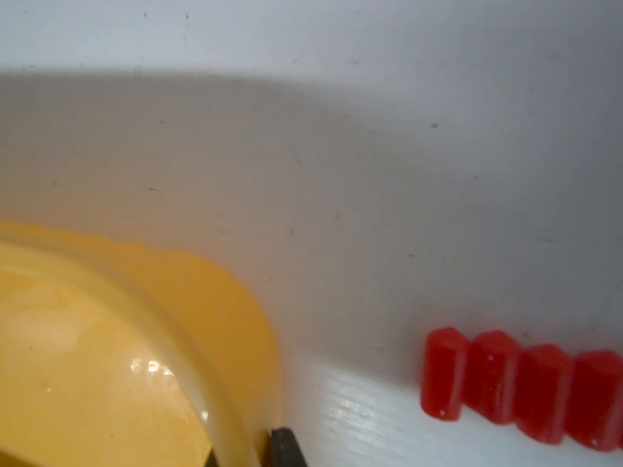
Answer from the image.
**Hey, which is nearer the camera, the point at (599, 277) or the point at (8, 328)?
A: the point at (599, 277)
B: the point at (8, 328)**
A

**Would you say the point at (128, 211) lies more than 300 mm from where the camera is?
A: Yes
B: No**
B

**Let me know the depth of the point at (474, 295).
A: 54 mm
B: 114 mm**
B

**I want to know how far the point at (502, 369) is from the point at (128, 211).
A: 131 mm
B: 63 mm**
A

**How far away does the point at (318, 55) sit from the point where this was shot?
A: 32 mm
B: 60 mm
C: 111 mm**
C

